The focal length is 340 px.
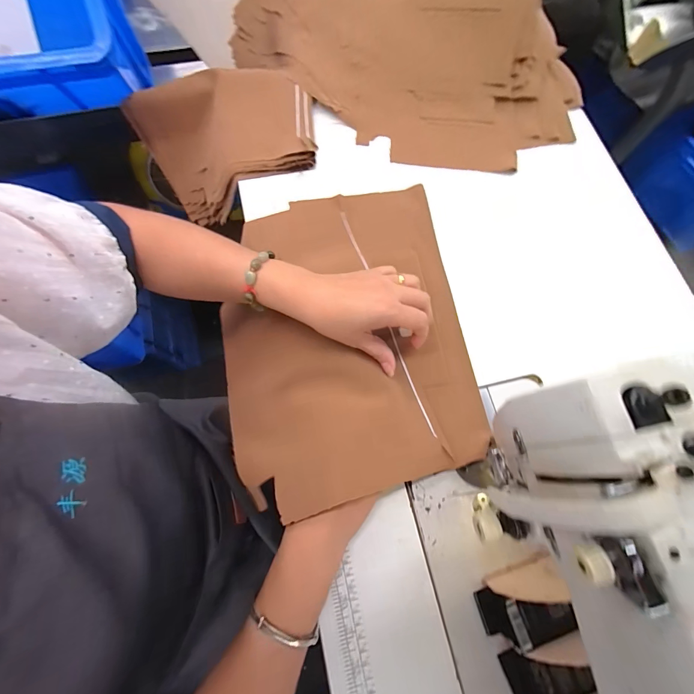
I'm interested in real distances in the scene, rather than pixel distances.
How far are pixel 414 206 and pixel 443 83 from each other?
0.210 metres

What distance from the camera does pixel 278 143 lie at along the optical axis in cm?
45.5

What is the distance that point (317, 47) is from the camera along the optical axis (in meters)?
0.518

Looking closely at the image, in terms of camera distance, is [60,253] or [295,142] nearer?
[60,253]

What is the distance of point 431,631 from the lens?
305 millimetres

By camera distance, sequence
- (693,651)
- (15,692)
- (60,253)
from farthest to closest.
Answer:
(60,253) → (15,692) → (693,651)

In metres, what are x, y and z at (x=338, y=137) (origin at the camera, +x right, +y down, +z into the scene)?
(-0.012, -0.301, 0.482)

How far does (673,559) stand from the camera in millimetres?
135

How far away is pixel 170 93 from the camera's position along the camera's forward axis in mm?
487

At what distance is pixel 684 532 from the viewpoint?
13.8 centimetres

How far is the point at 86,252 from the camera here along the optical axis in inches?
10.69

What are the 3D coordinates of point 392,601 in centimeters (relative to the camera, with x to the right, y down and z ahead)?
(4.2, 23.6, 31.2)

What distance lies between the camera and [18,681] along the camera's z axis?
175 mm

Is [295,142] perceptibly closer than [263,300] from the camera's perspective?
No

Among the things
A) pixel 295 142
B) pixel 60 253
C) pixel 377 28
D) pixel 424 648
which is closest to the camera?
pixel 60 253

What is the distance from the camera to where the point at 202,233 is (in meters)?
0.345

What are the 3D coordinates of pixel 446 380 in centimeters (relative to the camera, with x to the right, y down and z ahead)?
(11.4, 3.9, 38.3)

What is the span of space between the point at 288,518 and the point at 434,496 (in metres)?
0.149

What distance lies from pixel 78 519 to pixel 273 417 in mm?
173

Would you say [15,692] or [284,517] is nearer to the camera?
[15,692]

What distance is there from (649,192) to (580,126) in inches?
25.64

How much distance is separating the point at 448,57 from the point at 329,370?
494 millimetres

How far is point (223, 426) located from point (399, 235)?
0.353m
